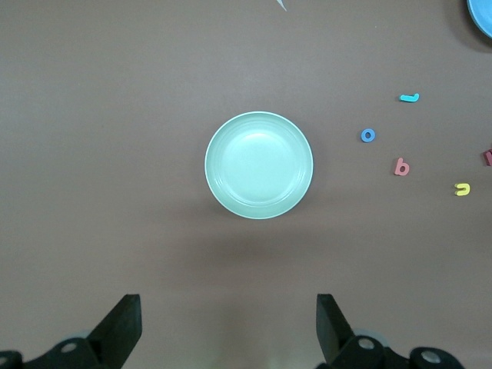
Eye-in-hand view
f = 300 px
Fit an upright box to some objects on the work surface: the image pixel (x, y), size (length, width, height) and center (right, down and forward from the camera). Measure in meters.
- mint green plate: [258, 164]; [0.192, 0.192, 0.022]; [0.023, -0.034, 0.558] m

